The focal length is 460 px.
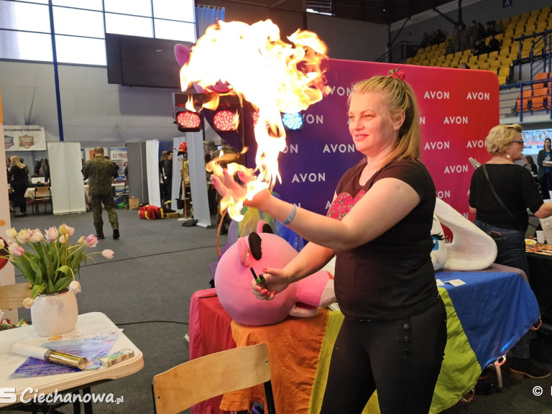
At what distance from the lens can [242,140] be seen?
10.5ft

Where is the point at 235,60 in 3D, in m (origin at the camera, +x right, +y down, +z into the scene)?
(-0.14, -0.53, 1.68)

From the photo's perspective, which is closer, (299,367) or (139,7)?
(299,367)

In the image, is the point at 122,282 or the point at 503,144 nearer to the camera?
the point at 503,144

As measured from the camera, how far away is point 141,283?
583 cm

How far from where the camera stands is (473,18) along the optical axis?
17.0 meters

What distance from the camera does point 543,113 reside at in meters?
11.5

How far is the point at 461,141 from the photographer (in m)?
4.09

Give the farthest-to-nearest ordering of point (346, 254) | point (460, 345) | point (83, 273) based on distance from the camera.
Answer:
1. point (83, 273)
2. point (460, 345)
3. point (346, 254)

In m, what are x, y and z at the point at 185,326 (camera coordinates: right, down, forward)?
(-0.82, 1.10, 4.30)

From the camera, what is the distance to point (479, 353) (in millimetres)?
2640

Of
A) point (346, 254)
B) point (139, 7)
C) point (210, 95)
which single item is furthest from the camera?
point (139, 7)

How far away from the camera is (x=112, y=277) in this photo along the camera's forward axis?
6211 millimetres

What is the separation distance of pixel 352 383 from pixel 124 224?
1029 cm

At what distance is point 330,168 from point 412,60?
16.6 m

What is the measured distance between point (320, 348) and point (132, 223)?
9.75 metres

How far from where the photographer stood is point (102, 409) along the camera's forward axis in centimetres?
291

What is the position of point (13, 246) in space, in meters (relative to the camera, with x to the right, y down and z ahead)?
(-1.14, 0.17, 2.11)

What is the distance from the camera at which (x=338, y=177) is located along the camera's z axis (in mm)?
3456

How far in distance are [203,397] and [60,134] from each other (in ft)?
47.7

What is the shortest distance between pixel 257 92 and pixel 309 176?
189cm

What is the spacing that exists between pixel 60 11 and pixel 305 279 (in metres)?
14.6
